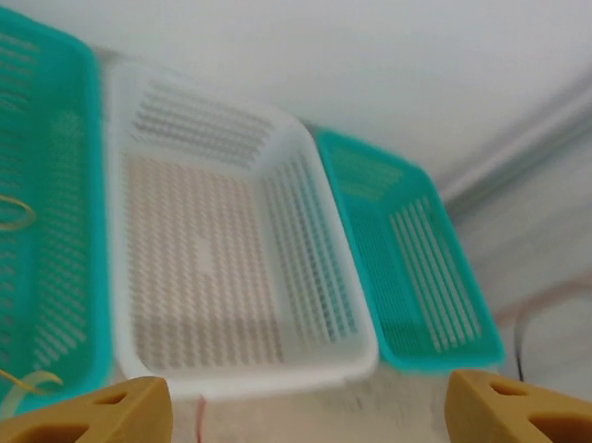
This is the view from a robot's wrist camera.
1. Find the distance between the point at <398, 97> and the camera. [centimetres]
~68.6 centimetres
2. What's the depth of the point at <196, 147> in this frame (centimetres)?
~55.5 centimetres
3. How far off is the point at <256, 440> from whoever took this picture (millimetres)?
~424 millimetres
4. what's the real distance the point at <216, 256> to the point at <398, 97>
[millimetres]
~393 millimetres
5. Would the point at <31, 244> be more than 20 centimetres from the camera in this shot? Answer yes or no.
Yes
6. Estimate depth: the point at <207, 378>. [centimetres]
~31.8 centimetres
